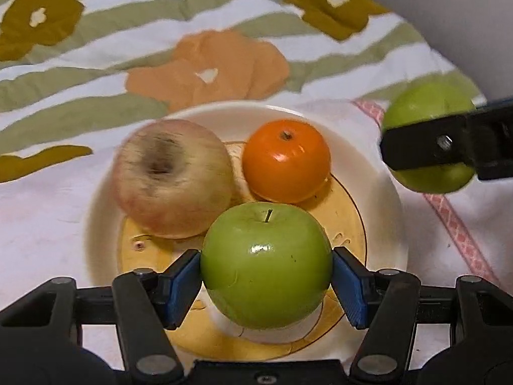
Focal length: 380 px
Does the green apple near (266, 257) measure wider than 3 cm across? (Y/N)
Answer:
Y
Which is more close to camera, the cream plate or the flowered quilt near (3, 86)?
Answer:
the cream plate
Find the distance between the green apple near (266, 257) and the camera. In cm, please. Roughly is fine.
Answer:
13 cm
